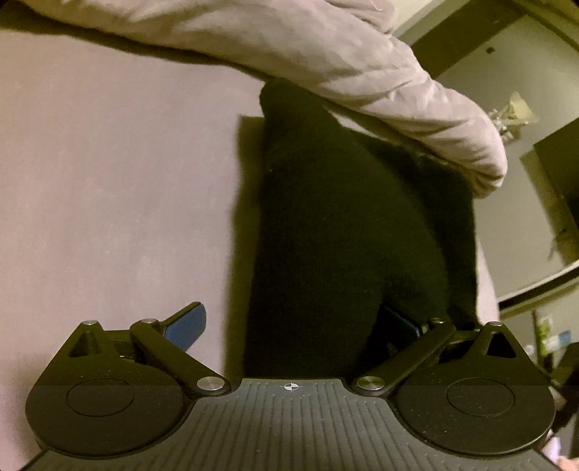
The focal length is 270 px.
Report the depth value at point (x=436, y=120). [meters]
Roughly 0.393m.

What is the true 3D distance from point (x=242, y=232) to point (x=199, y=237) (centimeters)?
Roughly 3.2cm in a straight line.

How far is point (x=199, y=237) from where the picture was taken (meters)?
About 0.164m from the camera.

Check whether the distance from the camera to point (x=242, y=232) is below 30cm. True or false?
true

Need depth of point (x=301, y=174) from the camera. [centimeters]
Point (x=301, y=174) sits about 15.6cm away.

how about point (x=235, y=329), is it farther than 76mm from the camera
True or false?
true

